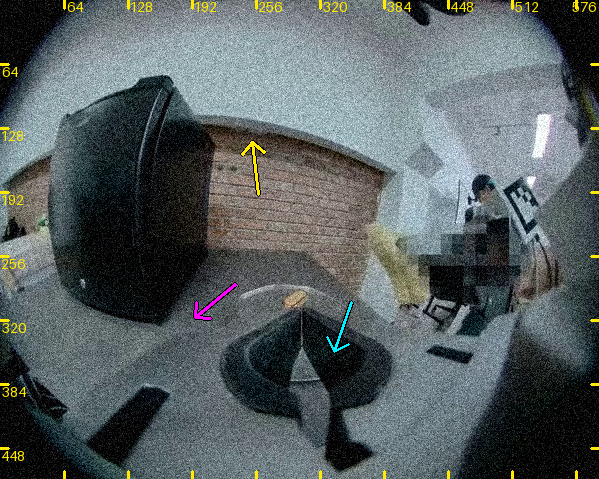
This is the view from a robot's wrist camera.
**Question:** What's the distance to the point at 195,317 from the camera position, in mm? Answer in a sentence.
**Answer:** That's 259 millimetres.

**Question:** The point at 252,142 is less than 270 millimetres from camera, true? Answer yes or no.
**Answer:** No.

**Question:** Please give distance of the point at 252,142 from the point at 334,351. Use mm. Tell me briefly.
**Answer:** About 893 millimetres.

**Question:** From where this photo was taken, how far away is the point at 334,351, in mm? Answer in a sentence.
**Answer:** Its depth is about 56 millimetres.

